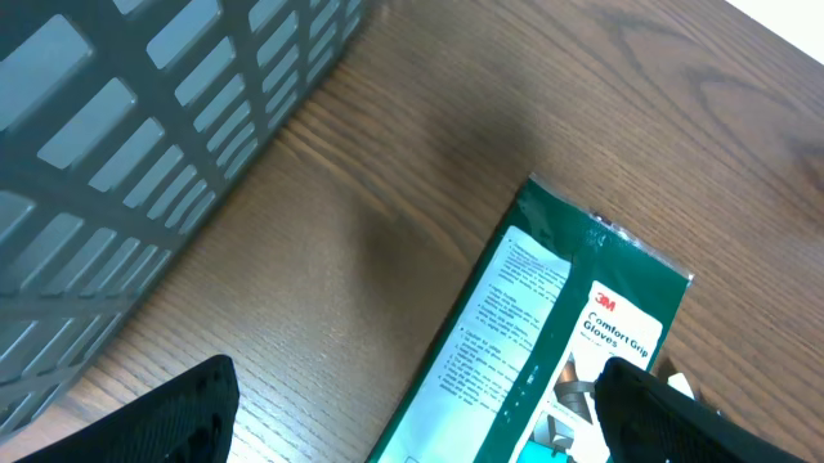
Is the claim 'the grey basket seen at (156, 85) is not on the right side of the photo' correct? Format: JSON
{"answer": "yes"}
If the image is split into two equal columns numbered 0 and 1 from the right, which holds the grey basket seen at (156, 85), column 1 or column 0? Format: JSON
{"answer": "column 1"}
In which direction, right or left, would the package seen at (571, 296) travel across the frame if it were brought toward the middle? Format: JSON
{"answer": "left"}
